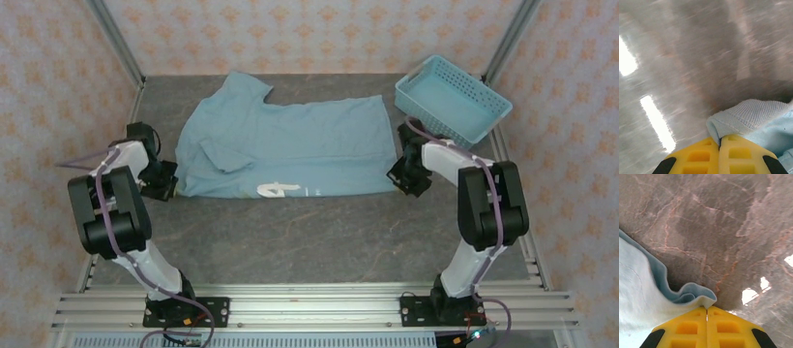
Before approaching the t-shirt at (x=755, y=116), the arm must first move 2.2 cm to the right and 1.8 cm up.
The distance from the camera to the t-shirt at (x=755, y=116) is 8.7 cm.
